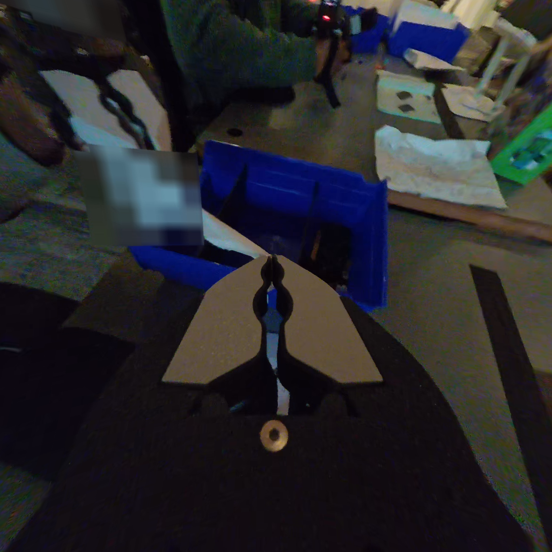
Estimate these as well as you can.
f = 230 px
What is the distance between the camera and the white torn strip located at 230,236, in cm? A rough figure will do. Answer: about 16 cm
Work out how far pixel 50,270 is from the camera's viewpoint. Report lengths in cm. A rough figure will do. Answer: about 108 cm
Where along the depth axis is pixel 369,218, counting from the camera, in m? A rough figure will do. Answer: about 0.35 m
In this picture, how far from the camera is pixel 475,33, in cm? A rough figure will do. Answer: about 422 cm
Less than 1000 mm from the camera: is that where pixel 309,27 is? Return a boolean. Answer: true
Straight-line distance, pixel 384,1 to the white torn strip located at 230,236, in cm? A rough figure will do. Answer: about 185 cm
